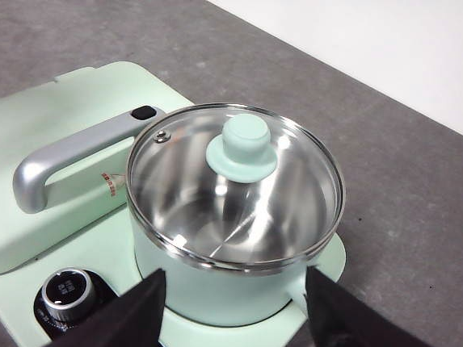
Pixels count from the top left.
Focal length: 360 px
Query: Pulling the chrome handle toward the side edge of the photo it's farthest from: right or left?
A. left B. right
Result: B.
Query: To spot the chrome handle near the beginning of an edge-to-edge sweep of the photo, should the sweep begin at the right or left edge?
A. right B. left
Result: B.
